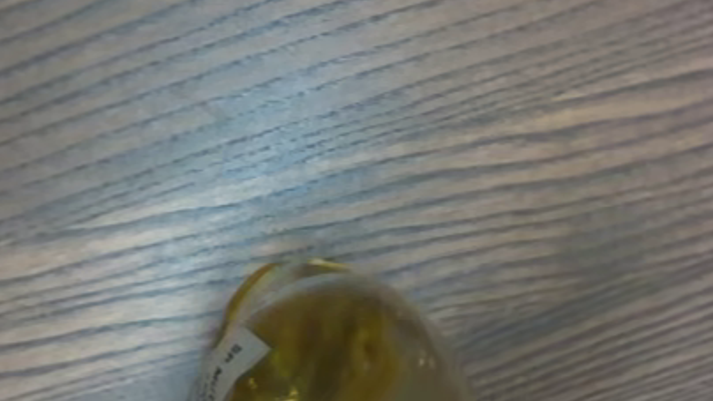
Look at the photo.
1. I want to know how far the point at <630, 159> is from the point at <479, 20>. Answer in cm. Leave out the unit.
7.7
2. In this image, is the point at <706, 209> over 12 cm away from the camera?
Yes.
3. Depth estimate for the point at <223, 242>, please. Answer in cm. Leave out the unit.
19.8
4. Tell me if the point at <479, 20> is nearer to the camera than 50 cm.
Yes.
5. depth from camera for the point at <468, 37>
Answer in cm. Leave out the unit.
21.7
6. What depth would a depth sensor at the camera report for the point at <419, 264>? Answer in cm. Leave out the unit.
20.8
